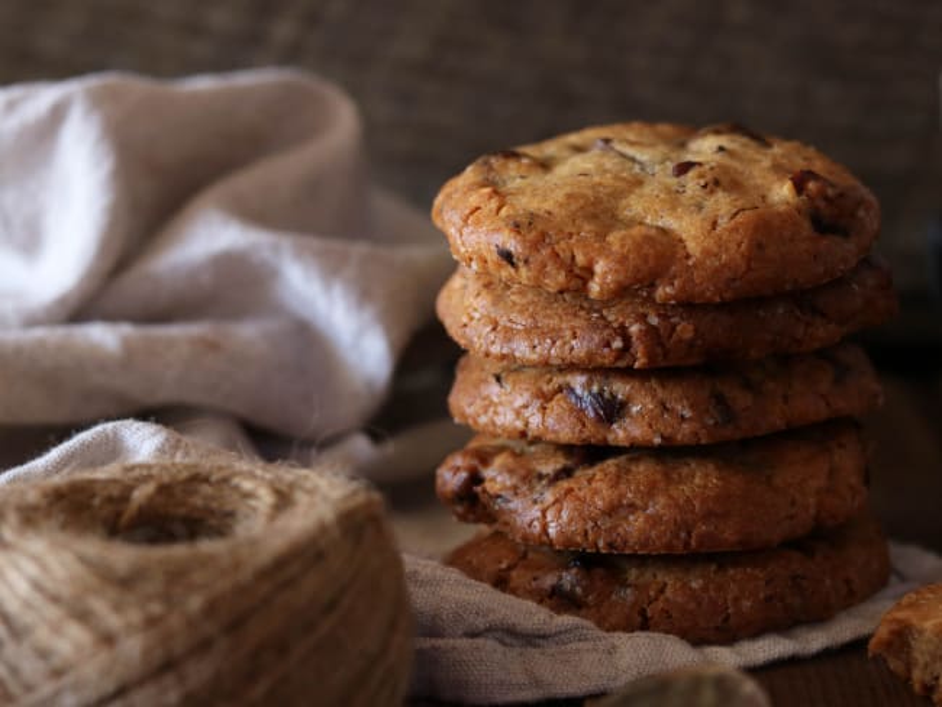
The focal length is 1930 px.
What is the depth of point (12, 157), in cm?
41.2
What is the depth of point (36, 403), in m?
0.373
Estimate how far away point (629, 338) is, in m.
0.308
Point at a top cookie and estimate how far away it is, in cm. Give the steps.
Position in the image: (658, 215)
Opposite edges: (432, 210), (876, 215)
Size in pixels = √((876 − 432)² + (215 − 210)²) = 444 px
Physical size ≈ 7.2 cm
Distance from the camera = focal length × physical size / size in pixels = 1930 × 7.2 / 444 = 31.3 cm
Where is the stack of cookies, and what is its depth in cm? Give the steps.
Position in the image: (664, 380)
Opposite edges: (620, 128), (712, 641)
Size in pixels = √((712 − 620)² + (641 − 128)²) = 521 px
Physical size ≈ 8.6 cm
Distance from the camera = focal length × physical size / size in pixels = 1930 × 8.6 / 521 = 31.9 cm
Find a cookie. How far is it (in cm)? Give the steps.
Position in the image: (654, 325)
Opposite edges: (445, 325), (893, 312)
Size in pixels = √((893 − 445)² + (325 − 312)²) = 448 px
Physical size ≈ 7.3 cm
Distance from the camera = focal length × physical size / size in pixels = 1930 × 7.3 / 448 = 31.4 cm
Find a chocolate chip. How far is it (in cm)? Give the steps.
Position in the image: (735, 132)
Opposite edges: (697, 131), (771, 144)
Size in pixels = √((771 − 697)² + (144 − 131)²) = 75 px
Physical size ≈ 1.4 cm
Distance from the camera = focal length × physical size / size in pixels = 1930 × 1.4 / 75 = 36.0 cm
